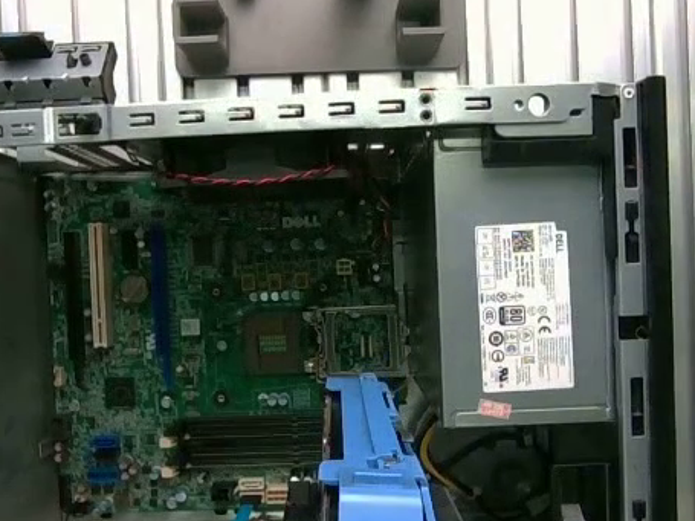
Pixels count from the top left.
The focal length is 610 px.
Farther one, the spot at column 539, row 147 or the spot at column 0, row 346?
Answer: The spot at column 0, row 346
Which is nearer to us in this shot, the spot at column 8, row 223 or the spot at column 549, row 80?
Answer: The spot at column 8, row 223
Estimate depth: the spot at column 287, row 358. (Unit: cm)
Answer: Approx. 42.0 cm
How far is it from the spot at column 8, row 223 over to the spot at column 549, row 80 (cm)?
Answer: Approx. 38.1 cm
